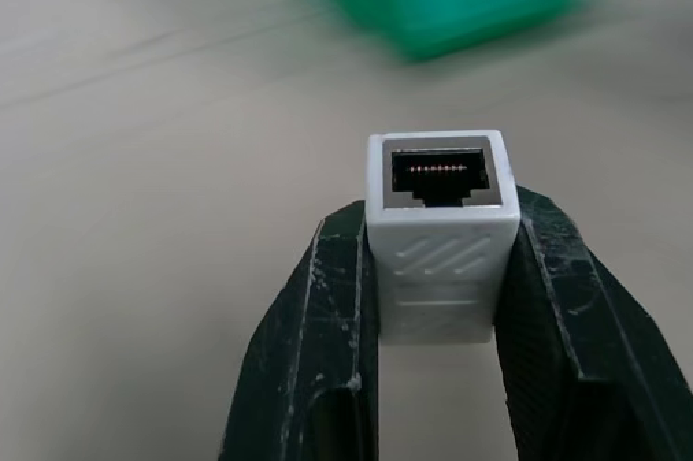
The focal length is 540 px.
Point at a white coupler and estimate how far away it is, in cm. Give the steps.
Location: (438, 249)
Opposite edges: (369, 239), (517, 235)
Apparent size = sqrt((517 - 369)**2 + (239 - 235)**2) = 148 px
True size ~ 2.0 cm
Distance = focal length * true size / apparent size = 540 * 2.0 / 148 = 7.3 cm
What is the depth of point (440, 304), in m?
0.083
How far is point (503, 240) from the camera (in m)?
0.075
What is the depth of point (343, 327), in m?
0.063
